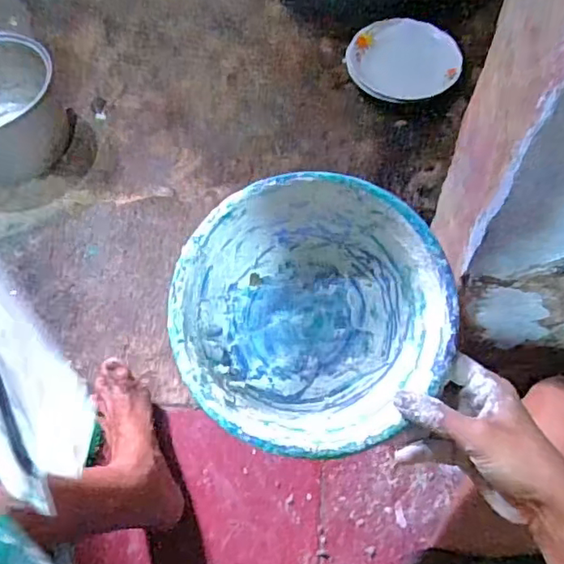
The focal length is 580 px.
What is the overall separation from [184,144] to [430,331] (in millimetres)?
789

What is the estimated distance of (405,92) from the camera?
42.57 inches

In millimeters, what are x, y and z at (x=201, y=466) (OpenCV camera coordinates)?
(-105, 240, 749)

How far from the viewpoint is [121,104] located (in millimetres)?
1146

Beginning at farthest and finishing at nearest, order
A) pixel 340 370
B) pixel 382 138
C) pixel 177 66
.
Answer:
pixel 177 66 > pixel 382 138 > pixel 340 370

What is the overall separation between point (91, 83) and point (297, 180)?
898 mm

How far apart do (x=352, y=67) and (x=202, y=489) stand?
2.650ft

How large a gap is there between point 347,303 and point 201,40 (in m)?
0.975

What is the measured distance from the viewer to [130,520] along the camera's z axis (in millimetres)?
649

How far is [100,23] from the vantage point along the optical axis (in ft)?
4.164

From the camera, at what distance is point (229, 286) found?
1.548 feet

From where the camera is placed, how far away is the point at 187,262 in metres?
0.413

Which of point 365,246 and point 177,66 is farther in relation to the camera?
point 177,66

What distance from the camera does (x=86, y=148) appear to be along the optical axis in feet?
3.540

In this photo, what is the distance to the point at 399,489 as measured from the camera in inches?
28.70

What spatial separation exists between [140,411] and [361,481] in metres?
0.298

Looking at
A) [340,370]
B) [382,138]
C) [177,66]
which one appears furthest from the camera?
[177,66]

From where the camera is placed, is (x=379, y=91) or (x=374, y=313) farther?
(x=379, y=91)

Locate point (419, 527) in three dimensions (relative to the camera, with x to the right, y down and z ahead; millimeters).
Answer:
(168, 300, 703)

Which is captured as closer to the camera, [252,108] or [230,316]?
[230,316]

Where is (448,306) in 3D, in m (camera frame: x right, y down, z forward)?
(0.119, 0.018, 0.411)

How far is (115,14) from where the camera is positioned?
1.284 meters

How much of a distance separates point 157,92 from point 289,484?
2.694 ft
